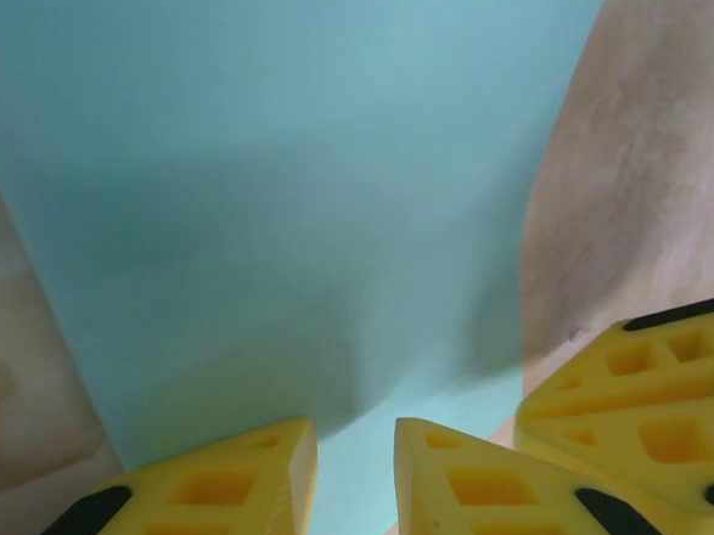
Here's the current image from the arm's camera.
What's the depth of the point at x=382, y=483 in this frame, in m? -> 0.113 meters
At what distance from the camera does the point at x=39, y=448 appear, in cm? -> 6.2 centimeters
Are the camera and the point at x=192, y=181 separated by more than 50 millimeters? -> Yes
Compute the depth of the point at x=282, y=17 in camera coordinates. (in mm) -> 65 millimeters
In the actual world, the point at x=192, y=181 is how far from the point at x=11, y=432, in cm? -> 4.0 centimeters
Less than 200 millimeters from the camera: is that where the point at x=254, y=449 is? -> Yes
